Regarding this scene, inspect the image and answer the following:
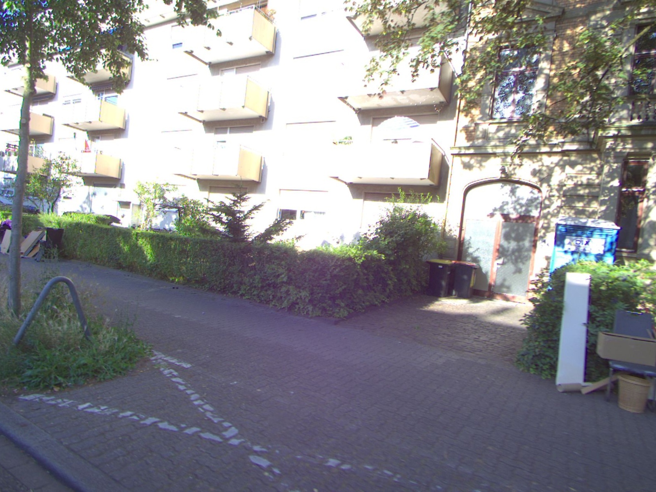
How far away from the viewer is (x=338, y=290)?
25.2ft

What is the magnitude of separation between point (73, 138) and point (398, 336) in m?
25.3

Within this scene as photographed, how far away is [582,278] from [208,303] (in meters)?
6.27

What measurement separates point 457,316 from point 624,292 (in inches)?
160

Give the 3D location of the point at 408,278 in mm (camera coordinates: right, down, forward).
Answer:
(2113, 829, 10793)

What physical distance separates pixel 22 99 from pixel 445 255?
11817 mm

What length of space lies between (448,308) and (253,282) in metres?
5.08

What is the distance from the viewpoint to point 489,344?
691cm

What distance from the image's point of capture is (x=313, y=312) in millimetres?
7482

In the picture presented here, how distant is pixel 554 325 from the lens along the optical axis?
214 inches

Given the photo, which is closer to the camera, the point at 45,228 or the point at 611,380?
the point at 611,380

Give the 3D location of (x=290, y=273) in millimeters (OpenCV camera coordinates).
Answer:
(-718, 509, 7756)

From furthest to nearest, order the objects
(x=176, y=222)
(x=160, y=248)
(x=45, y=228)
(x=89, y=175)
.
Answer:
1. (x=89, y=175)
2. (x=176, y=222)
3. (x=45, y=228)
4. (x=160, y=248)

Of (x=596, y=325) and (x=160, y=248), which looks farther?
(x=160, y=248)

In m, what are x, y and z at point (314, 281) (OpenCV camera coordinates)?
(-0.26, 0.64, 7.51)

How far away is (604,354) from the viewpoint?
470 cm

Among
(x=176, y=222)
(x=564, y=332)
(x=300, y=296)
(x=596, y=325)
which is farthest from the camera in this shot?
(x=176, y=222)

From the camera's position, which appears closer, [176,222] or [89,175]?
[176,222]

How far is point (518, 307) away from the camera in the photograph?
11.8m

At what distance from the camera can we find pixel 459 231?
13589 millimetres

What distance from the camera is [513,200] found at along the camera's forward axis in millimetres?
13037

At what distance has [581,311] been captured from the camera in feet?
17.7

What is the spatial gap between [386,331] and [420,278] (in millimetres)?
5488
